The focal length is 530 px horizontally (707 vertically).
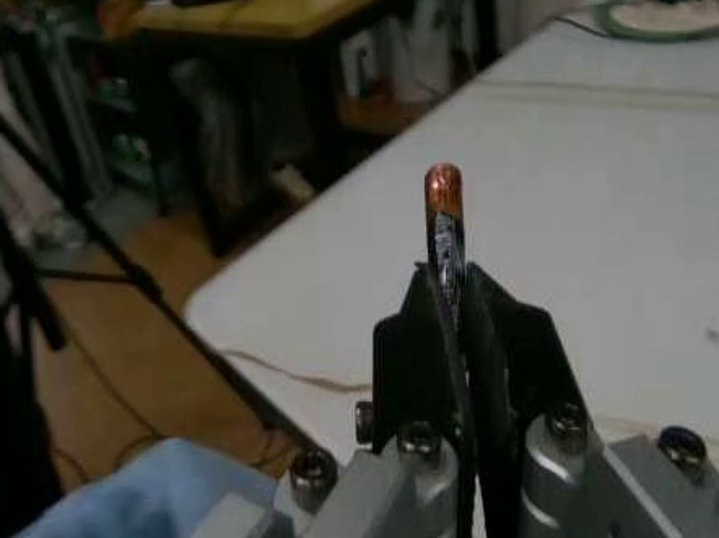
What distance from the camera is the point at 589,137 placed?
477mm

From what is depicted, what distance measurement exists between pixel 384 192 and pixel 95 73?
9.229ft

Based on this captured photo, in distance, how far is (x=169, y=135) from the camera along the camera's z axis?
2.06m

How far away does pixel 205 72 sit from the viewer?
2.03 metres

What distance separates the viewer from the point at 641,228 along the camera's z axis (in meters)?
0.37

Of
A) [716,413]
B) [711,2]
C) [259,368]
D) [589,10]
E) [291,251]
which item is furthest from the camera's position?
[589,10]

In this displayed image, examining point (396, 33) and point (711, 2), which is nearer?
point (711, 2)

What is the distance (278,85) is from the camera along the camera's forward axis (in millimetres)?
2254

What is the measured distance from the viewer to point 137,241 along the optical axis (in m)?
2.46

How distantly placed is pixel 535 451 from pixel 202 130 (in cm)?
216.9

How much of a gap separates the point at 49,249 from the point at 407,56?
184.3 centimetres

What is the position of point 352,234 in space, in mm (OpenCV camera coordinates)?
(-5, -22, 460)

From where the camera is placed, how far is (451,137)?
0.55 meters

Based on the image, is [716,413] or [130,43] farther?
[130,43]

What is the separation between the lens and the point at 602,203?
40.2 cm

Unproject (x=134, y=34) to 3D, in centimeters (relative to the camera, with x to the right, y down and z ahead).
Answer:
(-75.7, -59.2, 184.9)

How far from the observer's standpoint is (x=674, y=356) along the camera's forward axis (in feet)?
0.93

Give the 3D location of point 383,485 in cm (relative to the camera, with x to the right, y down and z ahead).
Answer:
(0.4, 2.3, 7.6)

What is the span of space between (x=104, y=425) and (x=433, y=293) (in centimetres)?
174.7

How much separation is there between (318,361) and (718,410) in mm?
234

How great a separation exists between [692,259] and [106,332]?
203.7 cm

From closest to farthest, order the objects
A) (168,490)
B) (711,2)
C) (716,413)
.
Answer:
(168,490) → (716,413) → (711,2)

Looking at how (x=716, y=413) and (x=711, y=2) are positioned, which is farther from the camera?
(x=711, y=2)
